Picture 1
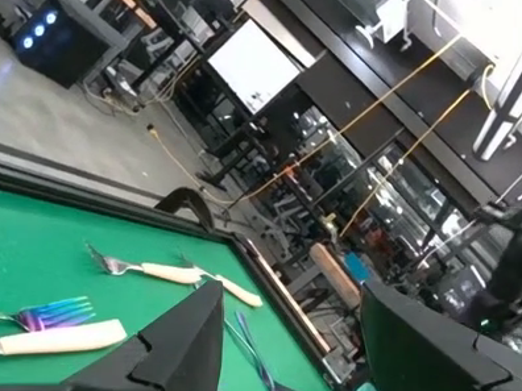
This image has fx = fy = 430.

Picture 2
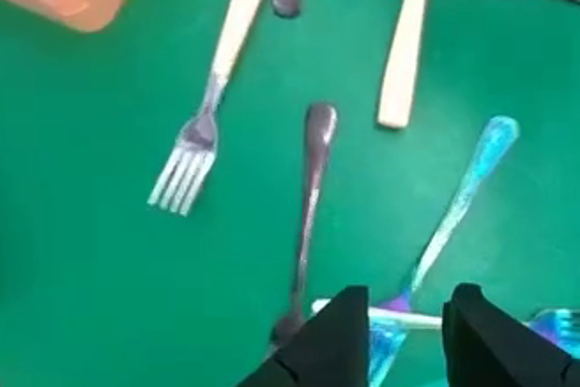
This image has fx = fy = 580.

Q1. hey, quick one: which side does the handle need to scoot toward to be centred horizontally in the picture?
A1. left

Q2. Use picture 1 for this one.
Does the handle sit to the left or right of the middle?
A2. left

